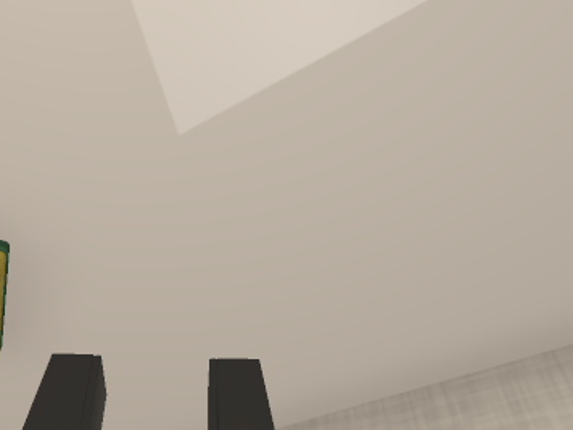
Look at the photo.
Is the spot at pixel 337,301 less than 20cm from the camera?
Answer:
No
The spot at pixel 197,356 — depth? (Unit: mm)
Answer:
329
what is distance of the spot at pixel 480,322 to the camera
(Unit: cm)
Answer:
32.4
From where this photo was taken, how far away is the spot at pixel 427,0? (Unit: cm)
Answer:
20.8
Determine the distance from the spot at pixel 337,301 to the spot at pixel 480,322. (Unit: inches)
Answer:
3.0
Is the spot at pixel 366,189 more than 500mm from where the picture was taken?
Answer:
No
